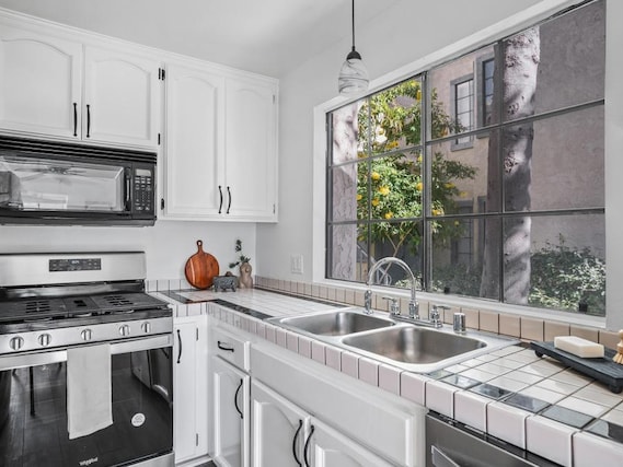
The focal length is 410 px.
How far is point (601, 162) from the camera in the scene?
1.38 meters

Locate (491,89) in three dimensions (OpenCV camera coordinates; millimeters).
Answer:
(735, -593, 1699)

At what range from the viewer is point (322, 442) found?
1.37 m

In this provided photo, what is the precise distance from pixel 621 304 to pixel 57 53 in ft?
8.82

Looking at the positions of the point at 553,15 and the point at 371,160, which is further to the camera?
the point at 371,160

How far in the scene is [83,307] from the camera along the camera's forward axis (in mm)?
1948

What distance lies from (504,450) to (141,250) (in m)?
2.35

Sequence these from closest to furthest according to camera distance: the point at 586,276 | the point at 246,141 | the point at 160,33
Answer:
the point at 586,276, the point at 160,33, the point at 246,141

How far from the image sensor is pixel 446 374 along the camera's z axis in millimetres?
1097

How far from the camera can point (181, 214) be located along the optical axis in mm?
2474

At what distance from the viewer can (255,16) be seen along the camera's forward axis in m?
2.06

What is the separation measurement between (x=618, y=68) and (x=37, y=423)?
8.26ft

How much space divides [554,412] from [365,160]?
1.66 metres

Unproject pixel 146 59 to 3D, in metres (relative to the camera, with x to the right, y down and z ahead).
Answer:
(-0.98, -1.03, 2.37)

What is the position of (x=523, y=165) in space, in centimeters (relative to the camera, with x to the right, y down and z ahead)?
(81, -26, 159)

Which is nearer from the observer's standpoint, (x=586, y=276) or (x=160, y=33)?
(x=586, y=276)

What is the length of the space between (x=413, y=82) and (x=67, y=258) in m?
2.12

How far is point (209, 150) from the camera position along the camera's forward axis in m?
2.60

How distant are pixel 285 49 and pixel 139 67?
2.84 ft

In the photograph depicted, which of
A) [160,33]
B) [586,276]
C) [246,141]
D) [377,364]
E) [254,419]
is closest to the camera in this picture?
[377,364]

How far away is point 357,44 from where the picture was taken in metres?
2.21

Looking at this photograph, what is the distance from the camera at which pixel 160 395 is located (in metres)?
2.03
